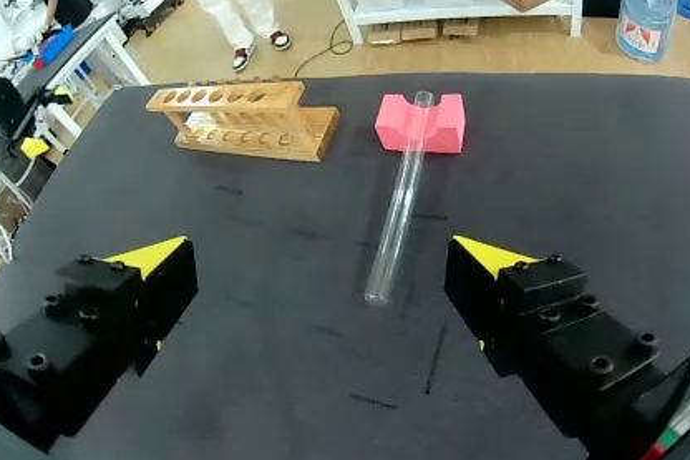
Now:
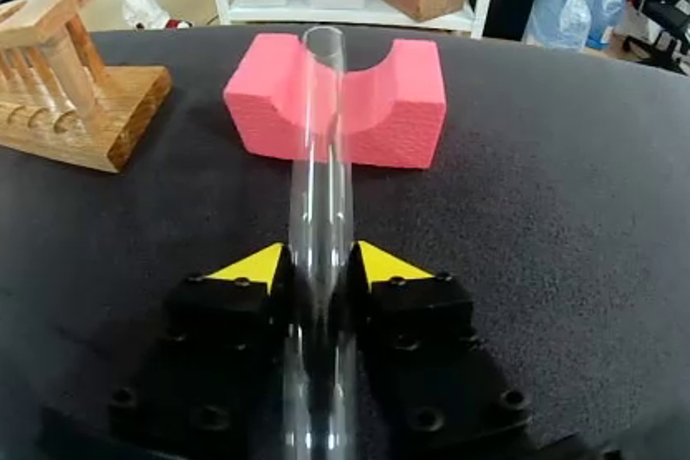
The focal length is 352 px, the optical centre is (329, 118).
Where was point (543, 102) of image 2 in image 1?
[536, 113]
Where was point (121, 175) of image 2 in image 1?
[321, 162]
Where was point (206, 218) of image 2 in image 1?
[365, 177]
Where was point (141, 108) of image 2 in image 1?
[328, 129]
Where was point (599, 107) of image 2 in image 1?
[577, 113]
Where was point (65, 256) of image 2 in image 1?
[296, 201]
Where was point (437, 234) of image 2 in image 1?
[460, 181]
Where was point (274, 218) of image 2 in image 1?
[394, 176]
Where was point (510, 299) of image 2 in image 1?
[488, 211]
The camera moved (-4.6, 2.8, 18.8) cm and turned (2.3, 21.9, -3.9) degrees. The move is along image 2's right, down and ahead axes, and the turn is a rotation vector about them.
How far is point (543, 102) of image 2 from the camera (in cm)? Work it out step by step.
In image 1: (536, 113)
Lens distortion: too large to triangulate
Depth by eye: about 17.6 cm
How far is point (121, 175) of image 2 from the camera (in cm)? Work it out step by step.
In image 1: (321, 162)
Lens distortion: too large to triangulate
Depth by eye: about 14.8 cm
